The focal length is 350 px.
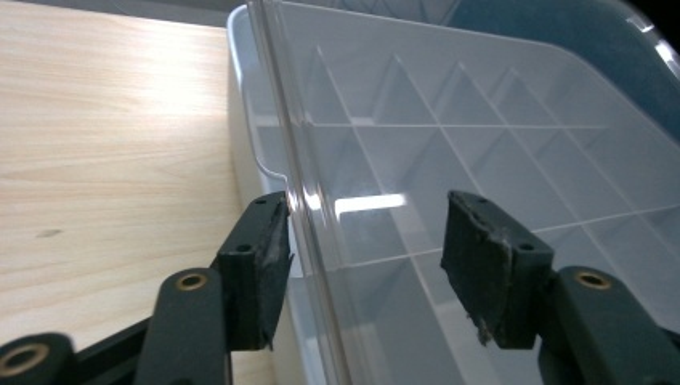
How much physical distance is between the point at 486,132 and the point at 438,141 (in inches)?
1.73

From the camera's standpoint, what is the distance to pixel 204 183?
0.212 m

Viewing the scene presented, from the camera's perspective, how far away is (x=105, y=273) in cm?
16.6

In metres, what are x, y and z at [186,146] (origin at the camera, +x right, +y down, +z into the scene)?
(-0.099, -0.030, 0.224)

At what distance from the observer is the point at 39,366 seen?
5.0cm

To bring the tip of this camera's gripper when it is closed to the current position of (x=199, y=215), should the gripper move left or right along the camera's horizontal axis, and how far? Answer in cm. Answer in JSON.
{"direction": "left", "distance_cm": 9.0}

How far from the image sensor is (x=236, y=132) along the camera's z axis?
20.2cm

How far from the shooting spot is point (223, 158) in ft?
0.748

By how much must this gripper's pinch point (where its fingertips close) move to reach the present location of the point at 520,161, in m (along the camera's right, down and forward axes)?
(0.115, -0.029, 0.127)

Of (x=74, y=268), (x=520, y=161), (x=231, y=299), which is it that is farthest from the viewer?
(x=520, y=161)

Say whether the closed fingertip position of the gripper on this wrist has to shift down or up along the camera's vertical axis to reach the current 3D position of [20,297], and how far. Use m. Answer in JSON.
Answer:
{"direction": "down", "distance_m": 0.038}

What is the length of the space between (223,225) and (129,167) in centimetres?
6.6

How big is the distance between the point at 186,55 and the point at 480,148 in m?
0.236

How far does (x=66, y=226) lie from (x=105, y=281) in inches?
1.46

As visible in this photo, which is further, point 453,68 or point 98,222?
point 453,68

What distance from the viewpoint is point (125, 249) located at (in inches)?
6.90

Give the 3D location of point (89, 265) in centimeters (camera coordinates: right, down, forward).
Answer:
(-12.0, 3.5, 16.6)

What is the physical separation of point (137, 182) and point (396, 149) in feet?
0.504

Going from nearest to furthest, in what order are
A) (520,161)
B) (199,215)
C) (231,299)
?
(231,299) → (199,215) → (520,161)

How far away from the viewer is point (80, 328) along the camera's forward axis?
0.150 meters

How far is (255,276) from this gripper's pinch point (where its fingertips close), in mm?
53

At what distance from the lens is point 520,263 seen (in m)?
0.068

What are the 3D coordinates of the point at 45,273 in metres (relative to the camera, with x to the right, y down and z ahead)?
(-0.135, 0.037, 0.158)

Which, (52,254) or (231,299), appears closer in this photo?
(231,299)

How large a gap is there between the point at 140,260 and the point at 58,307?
3.6 cm

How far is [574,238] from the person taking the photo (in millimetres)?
203

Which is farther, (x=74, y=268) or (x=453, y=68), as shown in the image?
(x=453, y=68)
